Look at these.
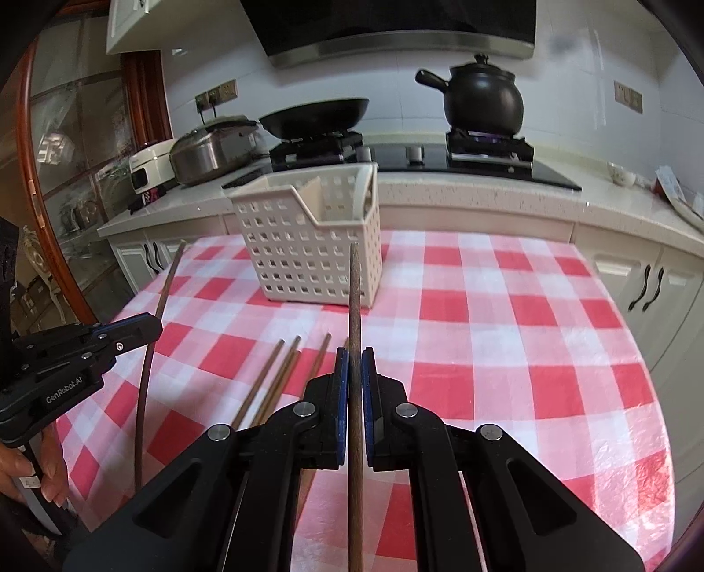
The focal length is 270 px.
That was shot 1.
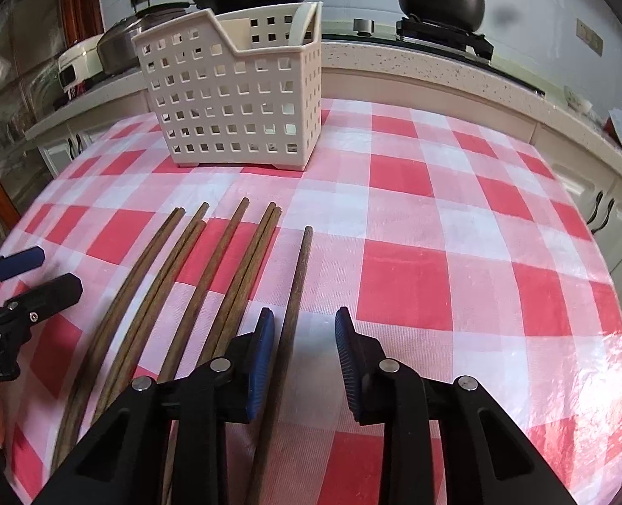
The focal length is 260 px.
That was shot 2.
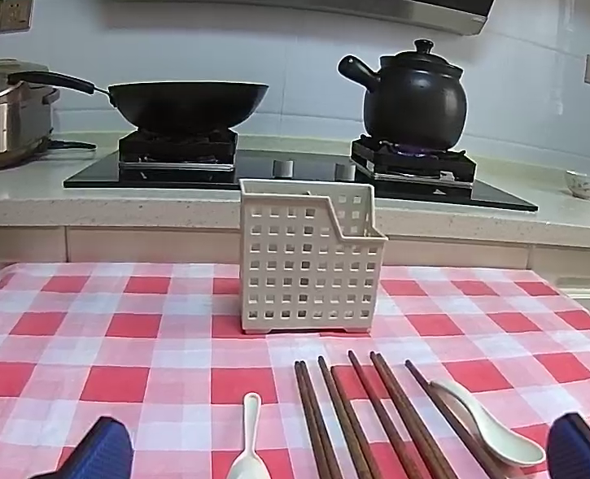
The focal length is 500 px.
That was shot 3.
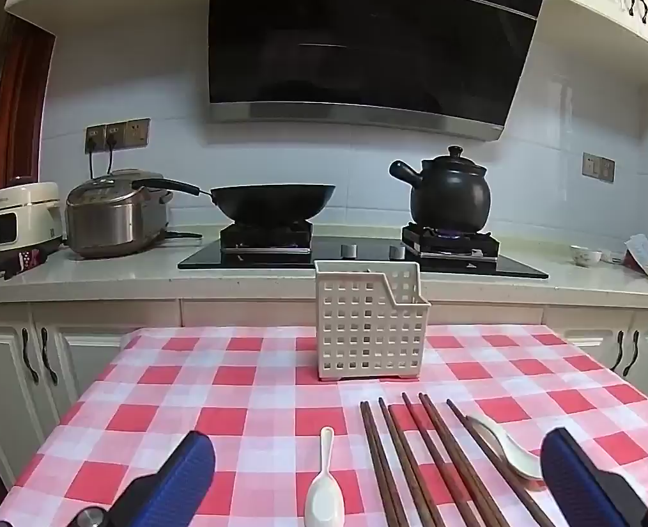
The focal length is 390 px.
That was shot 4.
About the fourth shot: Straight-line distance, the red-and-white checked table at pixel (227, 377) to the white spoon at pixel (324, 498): 11.0 inches.
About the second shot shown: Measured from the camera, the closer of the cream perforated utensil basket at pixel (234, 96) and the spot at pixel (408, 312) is the spot at pixel (408, 312).
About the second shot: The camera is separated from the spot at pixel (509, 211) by 7.4 inches.
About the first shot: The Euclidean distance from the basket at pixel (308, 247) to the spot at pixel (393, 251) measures 6.8 inches.
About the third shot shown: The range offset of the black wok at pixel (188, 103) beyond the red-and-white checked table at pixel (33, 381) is 17.3 inches.
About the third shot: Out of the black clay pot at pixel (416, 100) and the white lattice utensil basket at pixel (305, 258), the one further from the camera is the black clay pot.
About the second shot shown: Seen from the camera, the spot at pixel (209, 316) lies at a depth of 5.3 inches.
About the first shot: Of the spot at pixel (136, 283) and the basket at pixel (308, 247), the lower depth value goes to the basket at pixel (308, 247).
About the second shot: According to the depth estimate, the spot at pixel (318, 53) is 7.0 inches from the camera.
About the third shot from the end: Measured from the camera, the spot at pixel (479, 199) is 7.7 inches away.
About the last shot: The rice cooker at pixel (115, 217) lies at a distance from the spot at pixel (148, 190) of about 4.6 inches.
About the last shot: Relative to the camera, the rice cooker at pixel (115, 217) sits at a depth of 34.8 inches.
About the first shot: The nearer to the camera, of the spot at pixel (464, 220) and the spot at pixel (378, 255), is the spot at pixel (378, 255).
